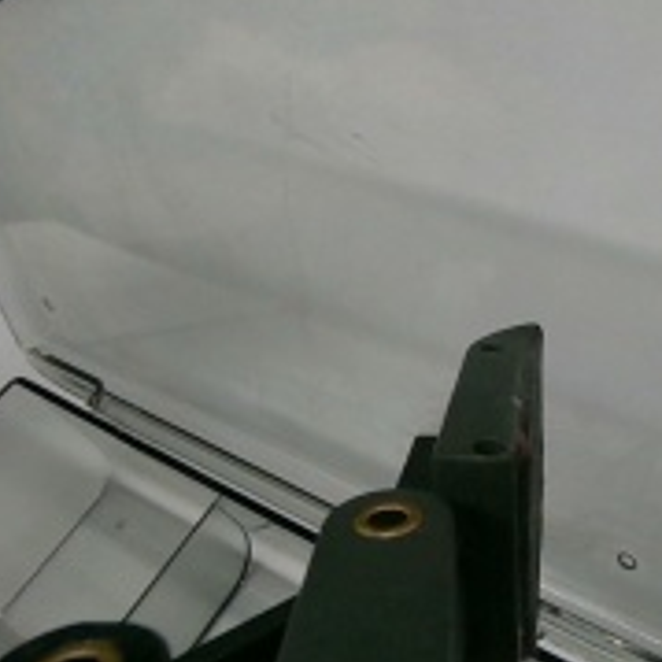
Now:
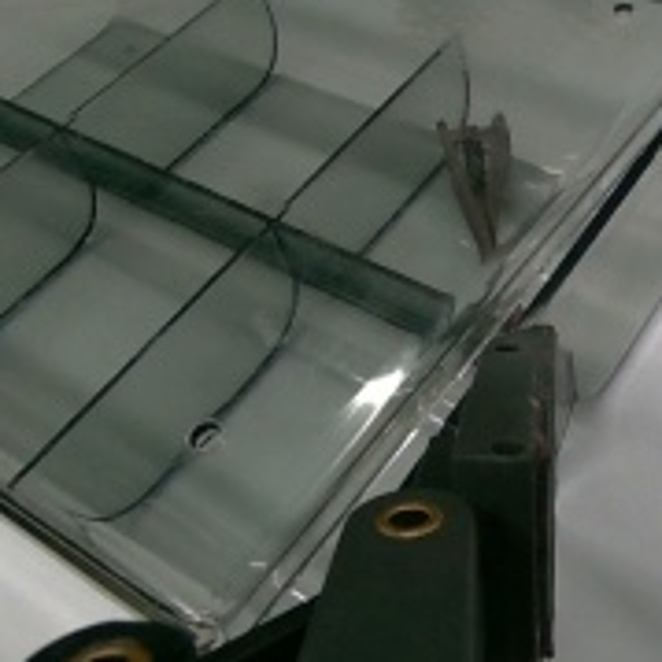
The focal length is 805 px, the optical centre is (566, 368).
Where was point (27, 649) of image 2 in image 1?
out of view
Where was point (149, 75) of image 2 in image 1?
hidden
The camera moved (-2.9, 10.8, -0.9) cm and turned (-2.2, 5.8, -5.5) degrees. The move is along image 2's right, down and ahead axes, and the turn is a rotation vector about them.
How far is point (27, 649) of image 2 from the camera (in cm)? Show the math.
Same point in image 1: out of view, so can't triangulate
Depth by eye ≈ 13.0 cm
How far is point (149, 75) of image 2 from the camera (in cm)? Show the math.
Same point in image 1: hidden, so can't triangulate
Depth by eye ≈ 17.5 cm
